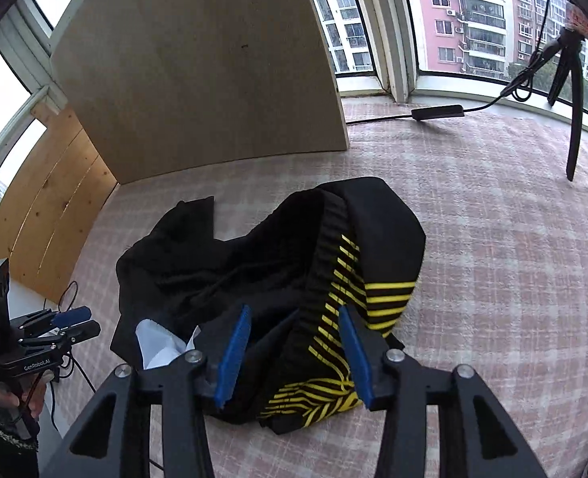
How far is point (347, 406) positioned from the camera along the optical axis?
0.441 ft

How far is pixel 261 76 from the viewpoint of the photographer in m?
0.221

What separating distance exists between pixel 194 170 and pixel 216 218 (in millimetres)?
128

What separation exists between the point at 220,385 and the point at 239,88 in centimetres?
28.1

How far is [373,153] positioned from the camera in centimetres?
24.9

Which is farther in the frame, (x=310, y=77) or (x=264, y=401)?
(x=310, y=77)

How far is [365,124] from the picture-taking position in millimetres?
278

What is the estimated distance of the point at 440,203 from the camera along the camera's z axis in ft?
0.636

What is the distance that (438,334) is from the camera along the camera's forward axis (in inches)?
5.73

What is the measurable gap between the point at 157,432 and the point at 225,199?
0.913 feet

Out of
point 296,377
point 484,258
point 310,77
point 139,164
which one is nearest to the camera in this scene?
point 296,377

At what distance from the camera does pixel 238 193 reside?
0.288 meters

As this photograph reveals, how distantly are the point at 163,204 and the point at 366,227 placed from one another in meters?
0.323

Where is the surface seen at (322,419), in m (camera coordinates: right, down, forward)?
(0.021, 0.131, 0.143)

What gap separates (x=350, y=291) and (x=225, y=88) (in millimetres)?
257

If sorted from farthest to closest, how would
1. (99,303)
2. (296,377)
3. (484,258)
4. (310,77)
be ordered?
(99,303), (310,77), (484,258), (296,377)

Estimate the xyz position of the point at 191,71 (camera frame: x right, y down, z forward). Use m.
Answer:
(-0.125, -0.205, 0.230)

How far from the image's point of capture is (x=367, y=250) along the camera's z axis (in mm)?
130

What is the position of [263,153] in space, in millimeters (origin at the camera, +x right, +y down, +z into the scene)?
(-40, -110, 303)

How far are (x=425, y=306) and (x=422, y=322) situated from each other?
1.2 centimetres

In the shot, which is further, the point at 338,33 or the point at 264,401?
the point at 338,33

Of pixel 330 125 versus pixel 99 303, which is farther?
pixel 99 303

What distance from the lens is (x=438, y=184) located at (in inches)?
8.00
